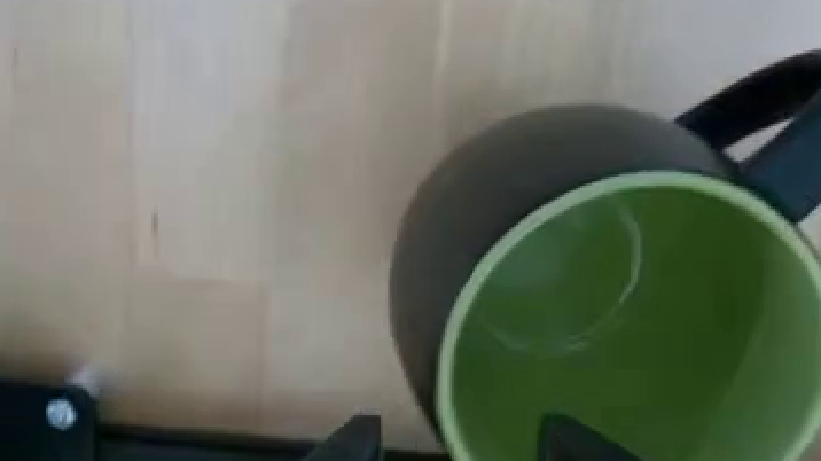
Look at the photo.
To centre the green mug in the next shot, should the wrist yaw left or right?
[A] right [B] left
A
If the image were mistakenly rotated a full 360 degrees, which side of centre would the green mug land on, left or right?
[A] right [B] left
A
